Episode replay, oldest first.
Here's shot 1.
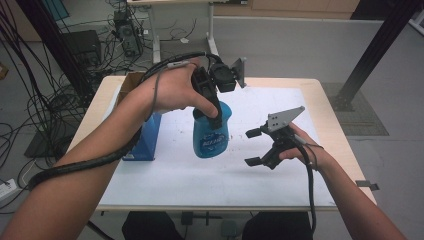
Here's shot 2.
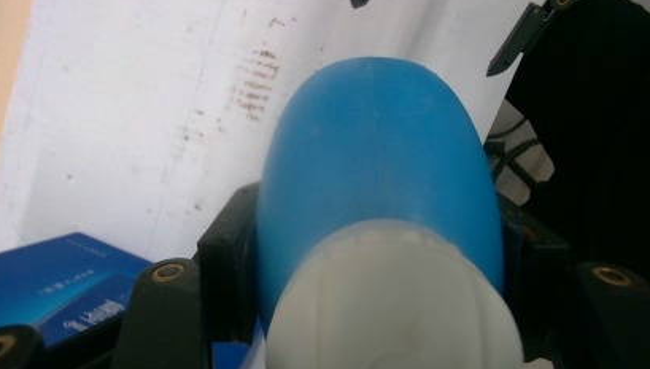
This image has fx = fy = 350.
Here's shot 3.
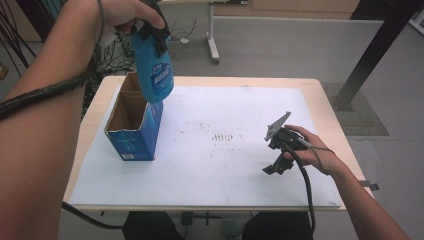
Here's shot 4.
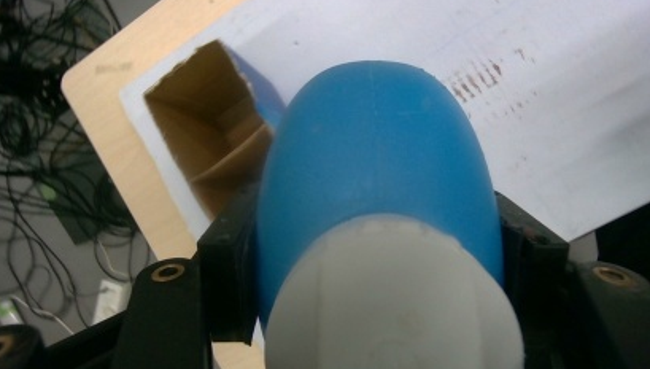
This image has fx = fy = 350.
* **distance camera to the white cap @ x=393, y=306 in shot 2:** 2.1 in
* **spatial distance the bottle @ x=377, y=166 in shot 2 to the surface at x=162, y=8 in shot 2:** 15.2 in
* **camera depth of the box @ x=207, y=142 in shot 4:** 16.5 in
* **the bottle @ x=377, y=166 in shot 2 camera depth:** 2.7 in
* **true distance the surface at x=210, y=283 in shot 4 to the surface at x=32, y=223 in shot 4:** 60.5 in
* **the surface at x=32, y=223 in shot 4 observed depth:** 48.0 in
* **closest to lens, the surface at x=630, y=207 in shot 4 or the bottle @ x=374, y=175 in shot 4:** The bottle @ x=374, y=175 in shot 4
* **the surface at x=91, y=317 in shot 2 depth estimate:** 11.0 in
